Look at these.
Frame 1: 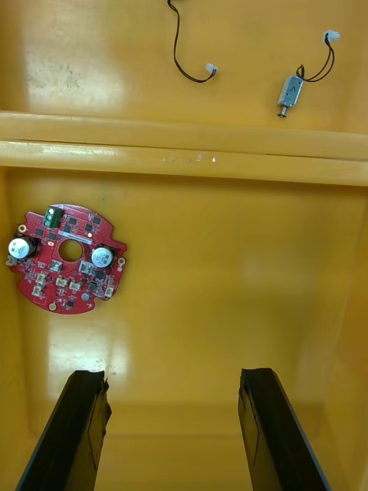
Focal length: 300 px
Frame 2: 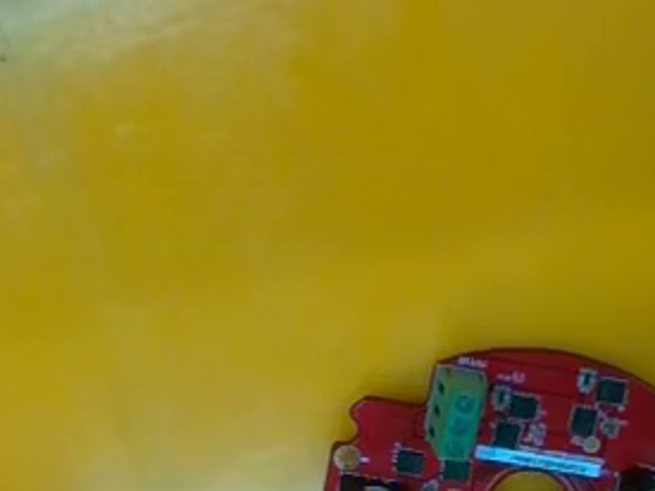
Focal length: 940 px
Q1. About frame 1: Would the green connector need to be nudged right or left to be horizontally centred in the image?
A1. right

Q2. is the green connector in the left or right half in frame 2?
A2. right

